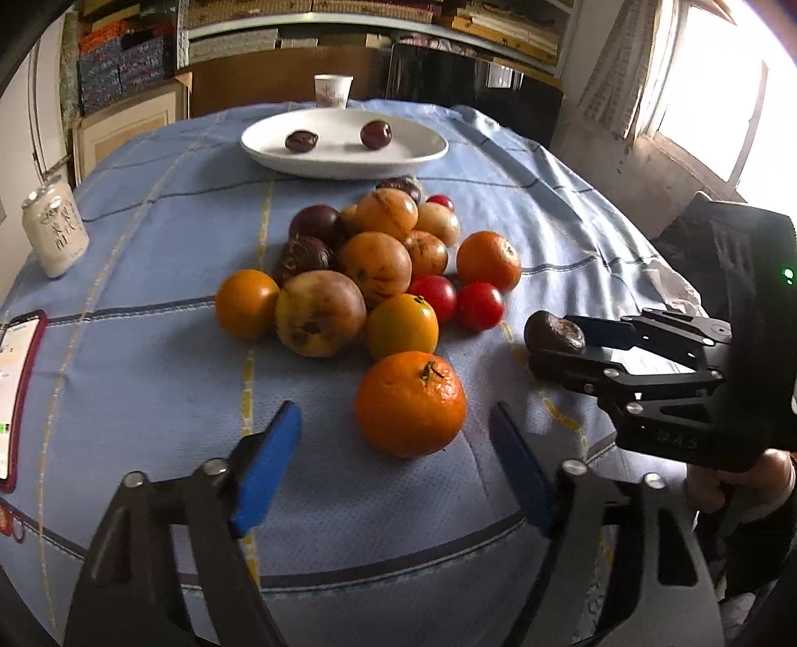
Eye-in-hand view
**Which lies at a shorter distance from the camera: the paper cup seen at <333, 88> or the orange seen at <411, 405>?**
The orange

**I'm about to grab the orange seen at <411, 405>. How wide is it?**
Approx. 4.4 centimetres

